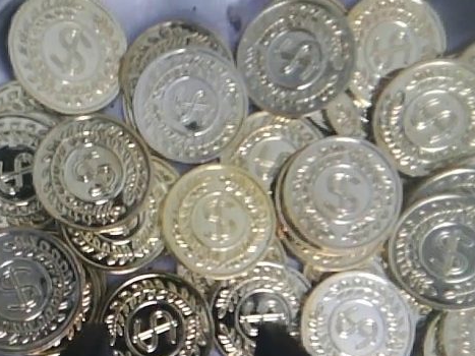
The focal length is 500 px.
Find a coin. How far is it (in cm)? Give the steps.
Position in the image: (67, 44)
Opposite edges: (10, 54), (121, 54)
Apparent size = 121 − 10 = 111 px
True size ≈ 3.0 cm
Depth = focal length × true size ÷ apparent size = 500 × 3.0 ÷ 111 = 13.5 cm
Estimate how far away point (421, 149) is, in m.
0.153
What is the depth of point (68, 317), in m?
0.141
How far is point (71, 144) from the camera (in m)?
0.142
